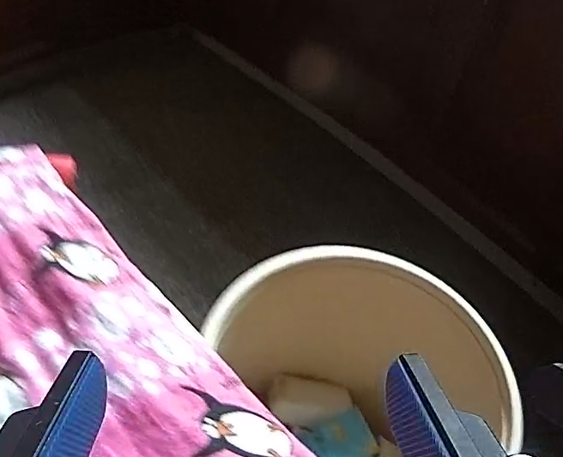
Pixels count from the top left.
The surface at [122, 360] lies at roughly 26.3 cm from the camera.
Looking through the camera, the surface at [96, 203] is about 106.7 cm away.
The image puts the surface at [364, 78] at a depth of 118.6 cm.
The camera depth at the surface at [270, 338] is 49.9 cm.
